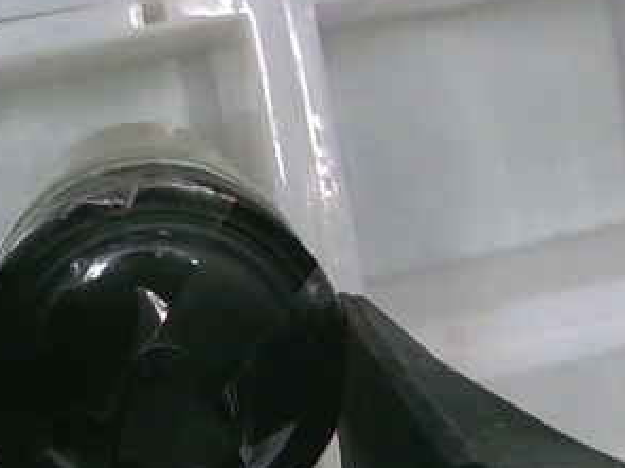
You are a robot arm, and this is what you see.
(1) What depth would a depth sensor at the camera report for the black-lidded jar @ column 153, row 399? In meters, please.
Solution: About 0.112 m.
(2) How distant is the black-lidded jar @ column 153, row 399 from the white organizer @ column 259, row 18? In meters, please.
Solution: About 0.149 m.
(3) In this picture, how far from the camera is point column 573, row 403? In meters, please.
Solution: About 0.359 m.
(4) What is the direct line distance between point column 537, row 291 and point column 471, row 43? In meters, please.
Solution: About 0.111 m.
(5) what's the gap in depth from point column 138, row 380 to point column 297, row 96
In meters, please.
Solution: About 0.124 m.
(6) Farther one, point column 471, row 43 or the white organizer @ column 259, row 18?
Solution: Point column 471, row 43.
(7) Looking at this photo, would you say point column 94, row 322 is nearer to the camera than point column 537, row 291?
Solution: Yes.
